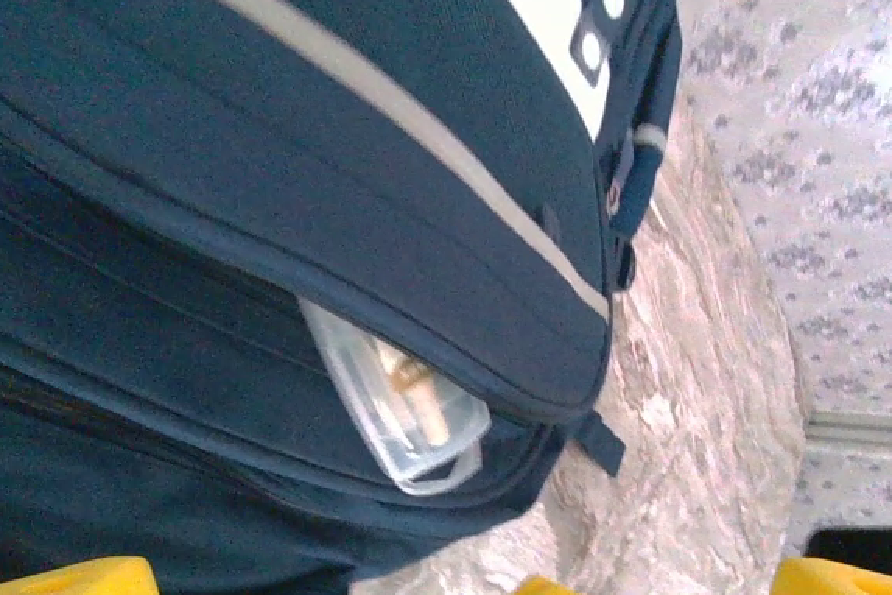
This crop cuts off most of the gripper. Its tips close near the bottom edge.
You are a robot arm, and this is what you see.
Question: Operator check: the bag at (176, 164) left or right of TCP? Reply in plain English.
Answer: To center on the bag, the arm must translate left.

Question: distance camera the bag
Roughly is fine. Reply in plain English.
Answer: The distance between the lens and the bag is 12 cm.

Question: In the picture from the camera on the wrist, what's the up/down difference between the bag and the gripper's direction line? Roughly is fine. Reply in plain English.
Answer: On the wrist cam picture, the bag is away from where the fingers aim, vertically, by 6 cm up.

